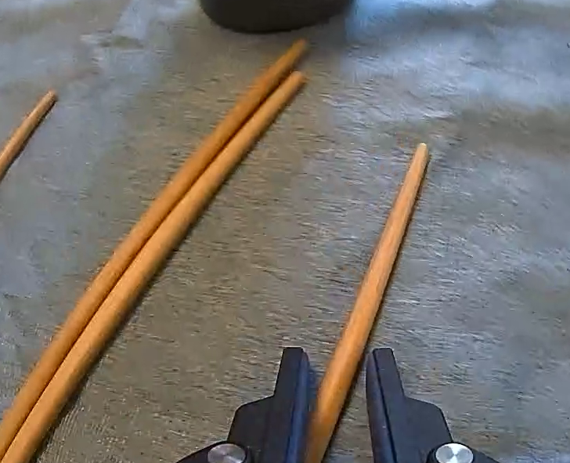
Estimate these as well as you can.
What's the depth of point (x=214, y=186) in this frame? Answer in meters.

0.157 m

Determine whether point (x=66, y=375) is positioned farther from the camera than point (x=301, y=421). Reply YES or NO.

YES

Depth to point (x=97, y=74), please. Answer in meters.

0.195 m

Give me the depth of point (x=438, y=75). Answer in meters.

0.170 m

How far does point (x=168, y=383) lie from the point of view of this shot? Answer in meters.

0.132 m

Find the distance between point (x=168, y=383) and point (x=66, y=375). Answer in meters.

0.033 m

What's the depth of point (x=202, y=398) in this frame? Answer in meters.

0.129 m

